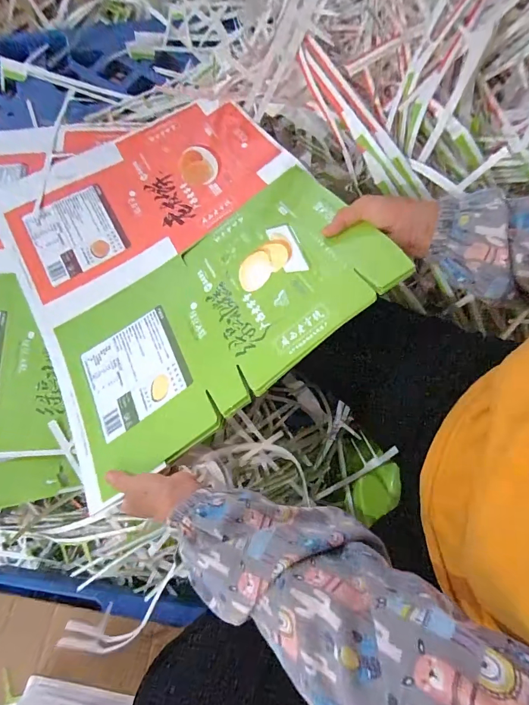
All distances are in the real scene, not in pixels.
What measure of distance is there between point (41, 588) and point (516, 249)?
0.77 m

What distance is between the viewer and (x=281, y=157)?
23.44 inches

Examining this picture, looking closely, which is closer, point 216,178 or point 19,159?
point 216,178

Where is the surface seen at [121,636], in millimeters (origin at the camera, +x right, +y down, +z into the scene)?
(-200, 396, 479)

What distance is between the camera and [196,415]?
438 mm

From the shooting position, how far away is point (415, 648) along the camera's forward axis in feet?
0.62

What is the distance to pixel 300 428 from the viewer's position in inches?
24.28

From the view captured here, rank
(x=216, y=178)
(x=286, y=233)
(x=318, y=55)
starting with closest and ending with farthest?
(x=286, y=233)
(x=318, y=55)
(x=216, y=178)

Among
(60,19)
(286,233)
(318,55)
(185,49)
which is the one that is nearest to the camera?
(286,233)

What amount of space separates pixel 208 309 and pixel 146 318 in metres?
0.11

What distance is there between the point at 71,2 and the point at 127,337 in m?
1.05

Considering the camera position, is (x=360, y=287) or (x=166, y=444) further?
(x=166, y=444)

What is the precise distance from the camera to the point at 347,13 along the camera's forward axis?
62.7cm

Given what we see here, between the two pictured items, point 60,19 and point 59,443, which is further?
point 60,19

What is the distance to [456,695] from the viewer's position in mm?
165

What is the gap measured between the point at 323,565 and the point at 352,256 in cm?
31.3

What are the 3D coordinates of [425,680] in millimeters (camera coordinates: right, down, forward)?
(80, 165, 174)

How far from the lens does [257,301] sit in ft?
1.50

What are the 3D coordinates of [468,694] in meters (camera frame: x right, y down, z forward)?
(0.095, 0.161, 0.164)

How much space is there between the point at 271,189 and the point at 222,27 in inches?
22.47

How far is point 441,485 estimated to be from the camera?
0.34m

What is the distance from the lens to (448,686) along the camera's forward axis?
16.8cm

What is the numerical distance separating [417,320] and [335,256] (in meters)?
0.18
